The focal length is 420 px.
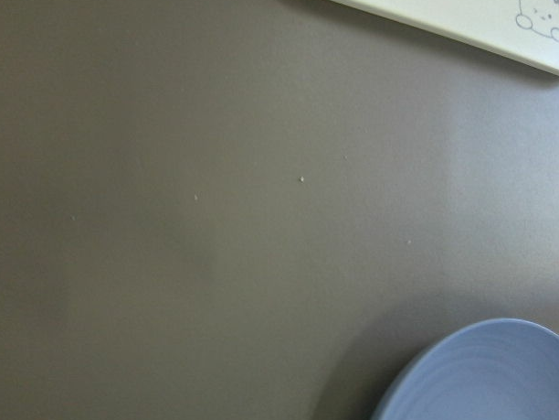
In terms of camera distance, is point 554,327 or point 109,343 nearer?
point 109,343

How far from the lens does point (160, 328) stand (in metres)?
0.224

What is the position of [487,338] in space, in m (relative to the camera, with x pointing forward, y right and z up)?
(0.280, 0.137, -0.085)

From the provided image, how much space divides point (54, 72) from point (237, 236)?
0.128 metres

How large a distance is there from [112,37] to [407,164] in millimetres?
199

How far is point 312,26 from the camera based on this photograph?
275 mm

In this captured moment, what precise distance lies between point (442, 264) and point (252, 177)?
149mm

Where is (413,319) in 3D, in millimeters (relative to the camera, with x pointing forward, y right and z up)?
(282, 89, -73)

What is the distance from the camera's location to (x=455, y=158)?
0.309 m

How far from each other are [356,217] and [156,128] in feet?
0.438

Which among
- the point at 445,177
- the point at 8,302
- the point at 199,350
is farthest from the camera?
the point at 445,177

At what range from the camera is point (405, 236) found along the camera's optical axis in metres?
0.286

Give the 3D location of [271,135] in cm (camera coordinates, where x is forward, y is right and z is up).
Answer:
(25.8, -0.5, 4.5)

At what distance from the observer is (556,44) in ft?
1.177

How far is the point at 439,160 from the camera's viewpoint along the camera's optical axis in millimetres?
303

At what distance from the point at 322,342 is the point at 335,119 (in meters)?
0.140

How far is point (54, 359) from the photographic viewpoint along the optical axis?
206 mm

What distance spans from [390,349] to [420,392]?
0.031 m

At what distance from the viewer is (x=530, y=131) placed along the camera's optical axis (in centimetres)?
34.0

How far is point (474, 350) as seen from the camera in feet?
0.920

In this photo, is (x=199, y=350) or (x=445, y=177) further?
(x=445, y=177)

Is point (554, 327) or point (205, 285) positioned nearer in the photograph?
point (205, 285)

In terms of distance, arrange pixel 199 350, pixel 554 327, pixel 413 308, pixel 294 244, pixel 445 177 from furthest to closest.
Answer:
pixel 554 327 > pixel 445 177 > pixel 413 308 > pixel 294 244 > pixel 199 350
